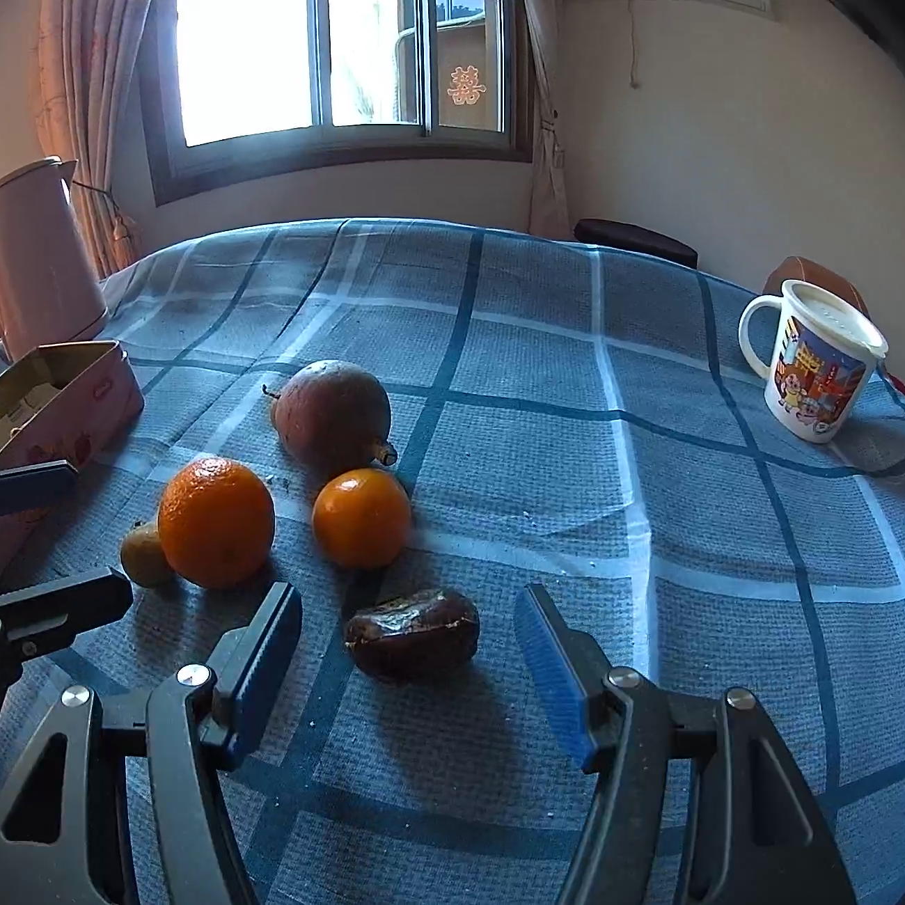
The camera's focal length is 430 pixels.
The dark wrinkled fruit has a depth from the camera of 10.4 centimetres.
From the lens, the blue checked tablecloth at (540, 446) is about 20.5 centimetres away.
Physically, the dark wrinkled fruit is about 3.6 centimetres in length.
